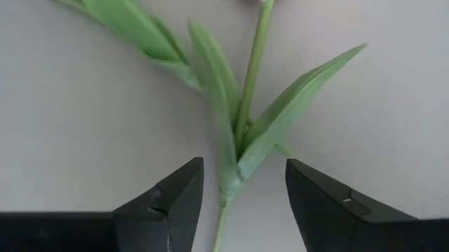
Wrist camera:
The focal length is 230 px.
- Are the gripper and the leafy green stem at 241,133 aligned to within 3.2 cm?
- Yes
